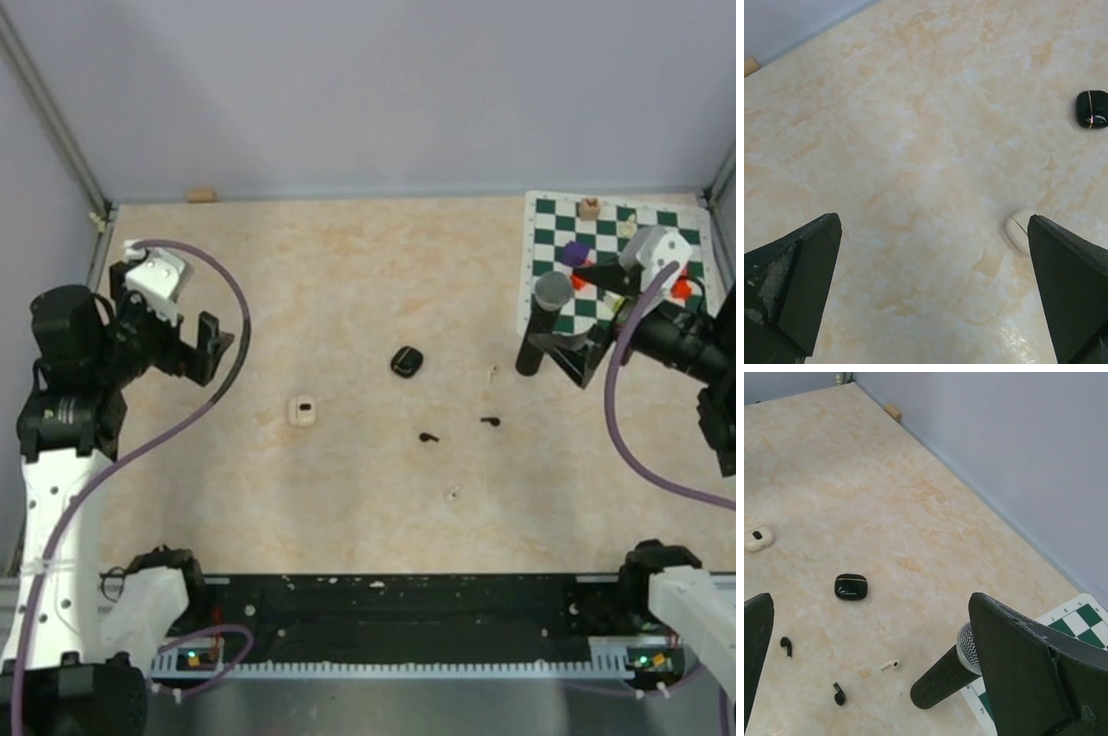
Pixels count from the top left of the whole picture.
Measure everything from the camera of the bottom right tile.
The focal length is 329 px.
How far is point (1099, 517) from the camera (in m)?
0.56
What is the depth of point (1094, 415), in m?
0.51
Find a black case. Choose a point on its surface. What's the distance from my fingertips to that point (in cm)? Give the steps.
Where the fingertips would meet: pixel (871, 601), depth ≈ 14.9 cm
Black case: pixel (850, 587), depth ≈ 52.2 cm
Ahead = object depth - fingertip depth = 52.2 - 14.9 = 37.3 cm
Right of the fingertips ≈ -4.2 cm
Down from the fingertips ≈ 2.8 cm
Total distance = sqrt(ahead^2 + right^2 + down^2) = sqrt(37.3^2 + (-4.2)^2 + 2.8^2) = 37.6 cm
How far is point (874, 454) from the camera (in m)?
0.75
